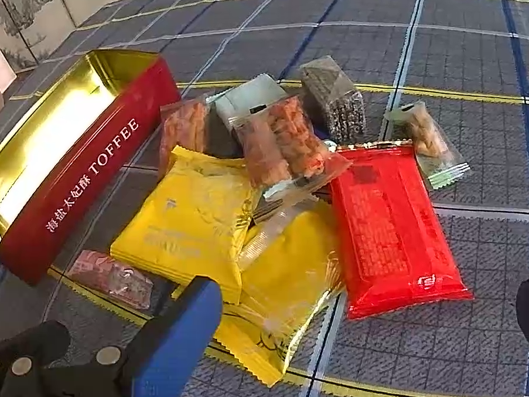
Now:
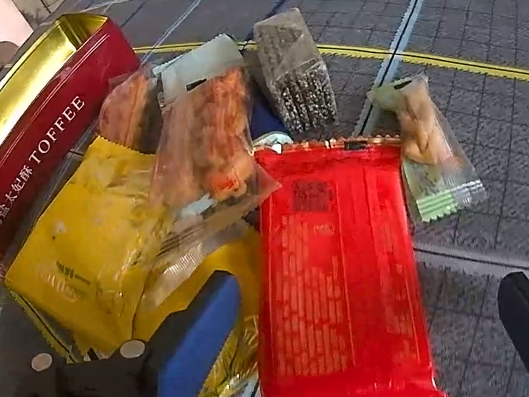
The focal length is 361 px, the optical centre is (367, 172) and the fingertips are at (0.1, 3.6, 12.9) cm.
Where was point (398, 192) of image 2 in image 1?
[417, 172]
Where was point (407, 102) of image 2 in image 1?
[415, 118]
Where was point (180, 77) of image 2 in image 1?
[235, 104]
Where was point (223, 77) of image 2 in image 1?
[286, 102]
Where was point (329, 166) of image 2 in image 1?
[370, 158]
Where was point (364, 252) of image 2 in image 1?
[404, 205]
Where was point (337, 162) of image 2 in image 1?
[375, 155]
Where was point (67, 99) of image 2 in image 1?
[124, 121]
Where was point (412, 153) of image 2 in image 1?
[421, 149]
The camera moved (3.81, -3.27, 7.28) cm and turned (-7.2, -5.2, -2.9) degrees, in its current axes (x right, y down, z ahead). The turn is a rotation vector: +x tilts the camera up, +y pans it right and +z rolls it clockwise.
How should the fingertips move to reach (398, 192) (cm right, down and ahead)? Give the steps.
Same point in image 1: (417, 172)
Lens distortion: small
With the camera's turn undone = (417, 172) rotated by (7.2, 5.2, 2.9) degrees = (453, 129)
Disparity in y = 129 - 192 = -63 px
Pixels from centre = 129 - 172 = -43 px
Depth = (focal length * move down - pixels from centre * move ahead) / disparity = (361 * (-3.27) - (-43) * 7.28) / (-63) = (-1180.47 - (-313.04)) / (-63) = -867.43 / (-63) = 13.8 cm
Right of the camera = (x - centre x) * depth / focal length = (398 - 367) * 13.8 / 361 = 1.2 cm
Down from the camera = (y - centre y) * depth / focal length = (192 - 172) * 13.8 / 361 = 0.8 cm
Offset = (right, down, depth) - fingertips = (1.2, 0.8, 13.8) - (0.1, 3.6, 12.9) = (1.1, -2.8, 0.9) cm
Between the fingers? no
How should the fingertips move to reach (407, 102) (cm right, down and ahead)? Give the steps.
Same point in image 1: (415, 118)
Lens distortion: small
With the camera's turn undone = (415, 118) rotated by (7.2, 5.2, 2.9) degrees = (455, 73)
Disparity in x = 455 - 407 = 48 px
Pixels from centre = 455 - 367 = 88 px
Depth = (focal length * move right - pixels from centre * move ahead) / disparity = (361 * 3.81 - 88 * 7.28) / 48 = (1375.41 - 640.64) / 48 = 734.77 / 48 = 15.3 cm
Right of the camera = (x - centre x) * depth / focal length = (407 - 367) * 15.3 / 361 = 1.7 cm
Down from the camera = (y - centre y) * depth / focal length = (102 - 172) * 15.3 / 361 = -3.0 cm
Offset = (right, down, depth) - fingertips = (1.7, -3.0, 15.3) - (0.1, 3.6, 12.9) = (1.6, -6.6, 2.4) cm
Between the fingers? no
